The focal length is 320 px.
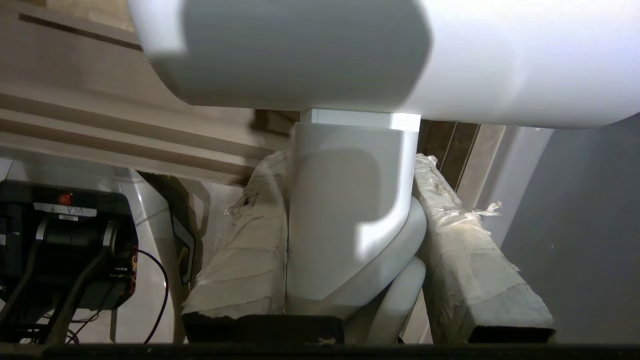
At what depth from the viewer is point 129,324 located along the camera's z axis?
85.6cm

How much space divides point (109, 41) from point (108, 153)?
0.828 feet

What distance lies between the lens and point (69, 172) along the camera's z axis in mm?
709

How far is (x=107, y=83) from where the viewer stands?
2.167 ft

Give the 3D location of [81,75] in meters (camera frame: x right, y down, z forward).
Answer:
(-0.485, -0.213, 0.646)

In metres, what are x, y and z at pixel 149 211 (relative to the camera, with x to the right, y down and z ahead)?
(-0.418, 0.075, 0.782)

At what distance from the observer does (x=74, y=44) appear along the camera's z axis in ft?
2.06

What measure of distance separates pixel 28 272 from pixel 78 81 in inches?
18.73

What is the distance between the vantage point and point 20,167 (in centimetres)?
68.6

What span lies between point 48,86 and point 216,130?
0.33 metres

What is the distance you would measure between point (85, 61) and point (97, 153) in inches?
9.56

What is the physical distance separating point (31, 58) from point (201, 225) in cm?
60.8

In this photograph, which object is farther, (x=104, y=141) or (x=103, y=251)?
(x=103, y=251)

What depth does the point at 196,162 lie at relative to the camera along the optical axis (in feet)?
1.98

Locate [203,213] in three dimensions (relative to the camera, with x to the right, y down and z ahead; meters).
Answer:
(-0.388, 0.108, 1.058)

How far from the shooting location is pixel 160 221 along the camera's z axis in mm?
801

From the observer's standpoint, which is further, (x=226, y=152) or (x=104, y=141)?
(x=226, y=152)

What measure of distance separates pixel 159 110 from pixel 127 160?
0.20 metres

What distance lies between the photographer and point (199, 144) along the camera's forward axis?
2.359 ft

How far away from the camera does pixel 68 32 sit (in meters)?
0.62
